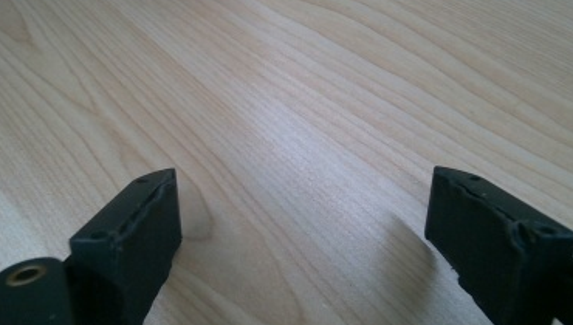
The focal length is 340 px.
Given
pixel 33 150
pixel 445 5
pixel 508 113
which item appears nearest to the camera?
pixel 33 150

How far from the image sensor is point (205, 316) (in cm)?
9.2

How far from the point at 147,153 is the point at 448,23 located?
14.7cm

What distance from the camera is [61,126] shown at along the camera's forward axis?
4.66 inches

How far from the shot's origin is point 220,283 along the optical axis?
9.6 cm

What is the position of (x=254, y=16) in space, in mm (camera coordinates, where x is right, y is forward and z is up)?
(-15, 155, 68)

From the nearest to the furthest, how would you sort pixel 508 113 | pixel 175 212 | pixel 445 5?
pixel 175 212 < pixel 508 113 < pixel 445 5

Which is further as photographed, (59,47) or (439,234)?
(59,47)

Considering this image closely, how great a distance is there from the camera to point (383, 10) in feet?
0.536

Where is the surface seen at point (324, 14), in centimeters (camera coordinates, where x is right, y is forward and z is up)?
(1.8, 15.9, 7.0)

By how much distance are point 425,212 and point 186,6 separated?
0.136 meters

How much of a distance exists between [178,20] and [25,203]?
0.097m

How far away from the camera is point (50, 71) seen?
5.14 inches

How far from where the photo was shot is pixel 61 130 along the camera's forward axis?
11.7 centimetres

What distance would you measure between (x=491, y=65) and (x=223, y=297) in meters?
0.145

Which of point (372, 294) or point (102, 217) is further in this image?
point (372, 294)

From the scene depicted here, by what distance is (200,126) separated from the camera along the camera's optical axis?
123 mm

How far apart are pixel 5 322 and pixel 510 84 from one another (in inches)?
6.87

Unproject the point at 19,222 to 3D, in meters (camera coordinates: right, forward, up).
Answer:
(-0.083, 0.100, -0.018)

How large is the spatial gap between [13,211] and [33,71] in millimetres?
61

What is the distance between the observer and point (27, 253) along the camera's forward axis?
96mm

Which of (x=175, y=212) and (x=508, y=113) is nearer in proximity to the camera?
(x=175, y=212)

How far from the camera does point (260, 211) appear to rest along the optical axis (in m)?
0.108
